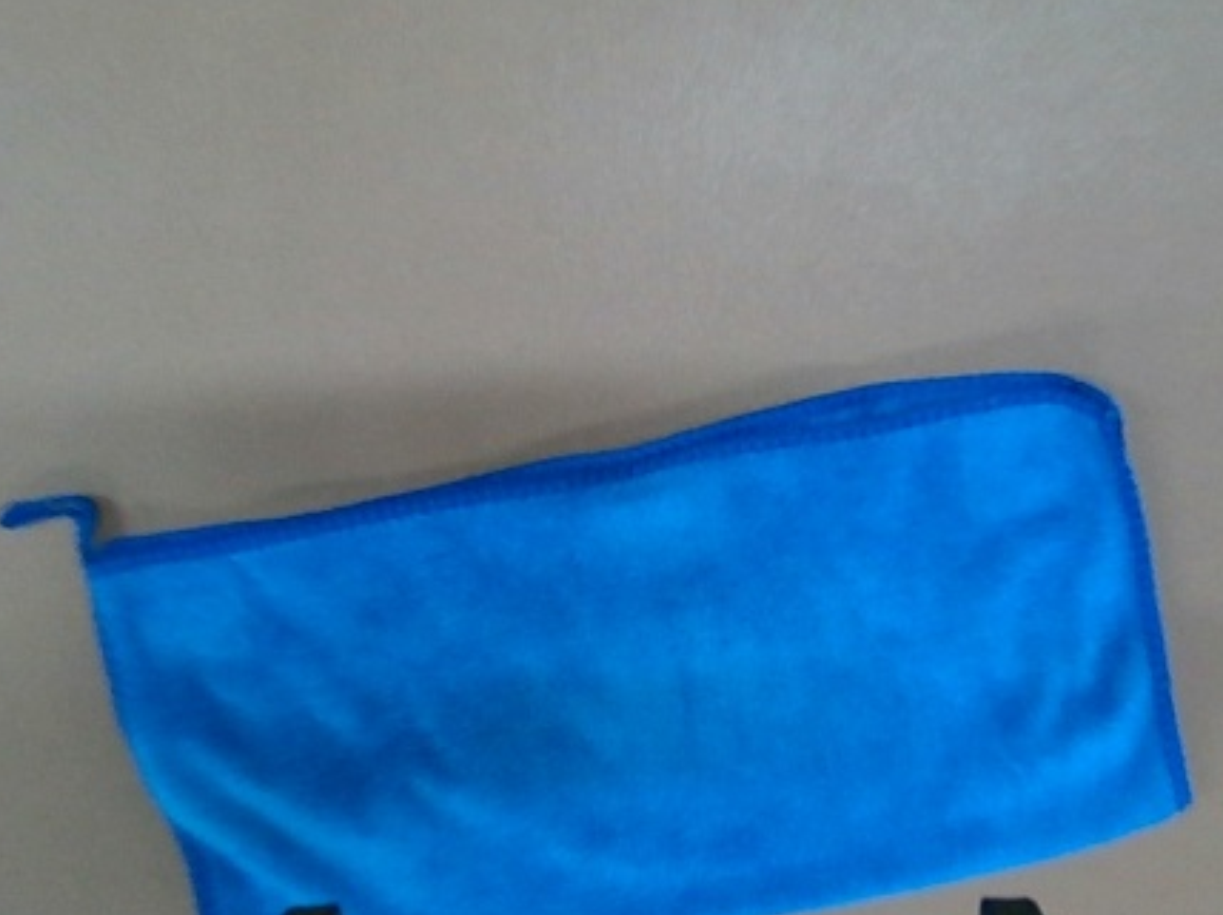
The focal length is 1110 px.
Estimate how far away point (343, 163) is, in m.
0.278
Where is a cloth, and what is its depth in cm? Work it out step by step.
Location: (808, 654)
Endpoints: (133, 751), (1155, 611)
Apparent size = √((1155 − 133)² + (751 − 611)²) = 1032 px
True size ≈ 29.0 cm
Distance = focal length × true size ÷ apparent size = 1110 × 29.0 ÷ 1032 = 31.2 cm
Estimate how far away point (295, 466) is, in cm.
29.5
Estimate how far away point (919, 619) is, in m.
0.307
